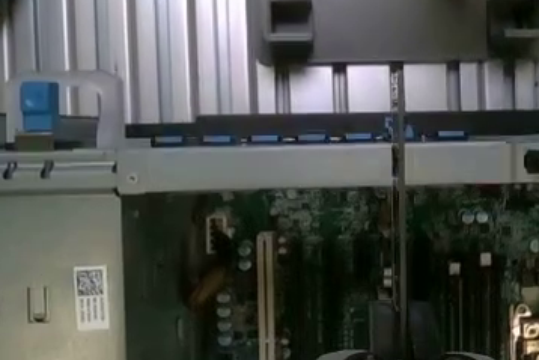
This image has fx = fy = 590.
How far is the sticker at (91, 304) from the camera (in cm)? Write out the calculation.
True size ≈ 2.6 cm
Opposite edges: (90, 267), (93, 330)
Size in pixels = √((93 - 90)² + (330 - 267)²) = 63 px
Distance from the camera = focal length · true size / size in pixels = 590 · 2.6 / 63 = 24.3 cm
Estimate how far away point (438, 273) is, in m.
0.39
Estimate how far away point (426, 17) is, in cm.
40.2
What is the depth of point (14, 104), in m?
0.25
